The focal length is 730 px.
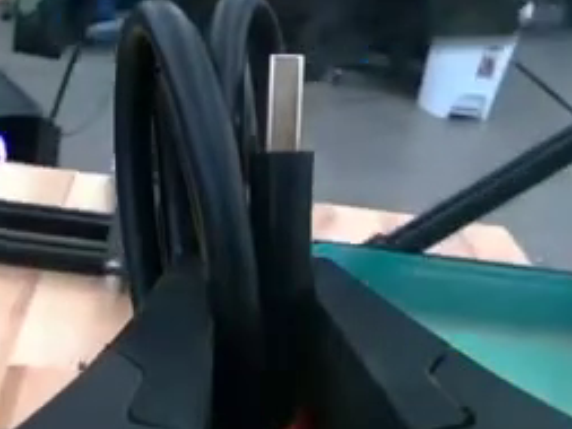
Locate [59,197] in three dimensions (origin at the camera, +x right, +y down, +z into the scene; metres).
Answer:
(-0.220, -0.016, 0.690)

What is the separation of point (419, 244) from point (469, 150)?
3108mm

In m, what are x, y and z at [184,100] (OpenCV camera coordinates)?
(-0.013, -0.014, 0.089)

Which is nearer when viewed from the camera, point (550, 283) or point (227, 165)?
point (227, 165)

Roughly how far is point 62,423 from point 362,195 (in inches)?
115.70

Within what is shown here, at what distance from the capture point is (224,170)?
0.088 m

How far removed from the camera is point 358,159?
3258mm

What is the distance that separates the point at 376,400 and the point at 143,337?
25 millimetres

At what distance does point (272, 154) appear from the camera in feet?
0.310

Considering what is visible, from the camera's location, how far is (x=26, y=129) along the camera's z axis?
1.319 meters

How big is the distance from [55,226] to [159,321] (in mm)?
592

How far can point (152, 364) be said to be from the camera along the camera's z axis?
0.235 ft

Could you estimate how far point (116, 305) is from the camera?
580 millimetres

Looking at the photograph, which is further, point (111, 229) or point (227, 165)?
point (111, 229)

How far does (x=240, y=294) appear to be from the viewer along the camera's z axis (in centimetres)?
8.8

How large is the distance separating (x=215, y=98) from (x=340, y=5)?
6.15 inches

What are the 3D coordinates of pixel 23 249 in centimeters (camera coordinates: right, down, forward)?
(-22.1, 3.0, 59.7)

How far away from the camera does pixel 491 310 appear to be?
641mm

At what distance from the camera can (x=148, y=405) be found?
6.4 cm
